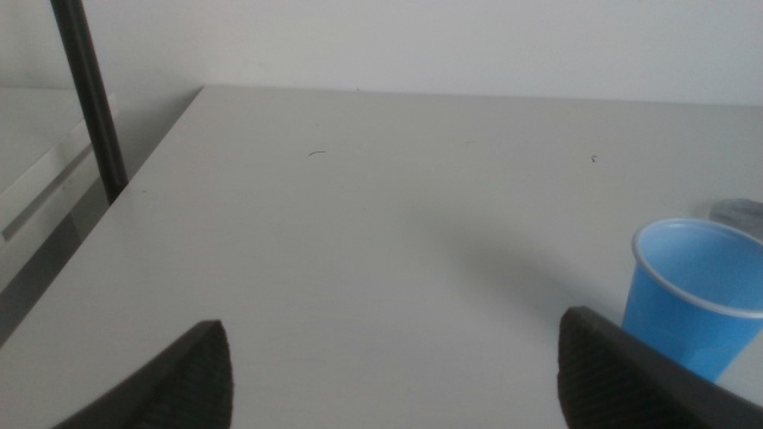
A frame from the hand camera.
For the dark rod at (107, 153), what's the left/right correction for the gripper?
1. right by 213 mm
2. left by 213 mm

2. left by 213 mm

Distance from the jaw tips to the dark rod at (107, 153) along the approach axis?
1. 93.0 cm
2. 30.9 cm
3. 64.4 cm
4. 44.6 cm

2. 30.9 cm

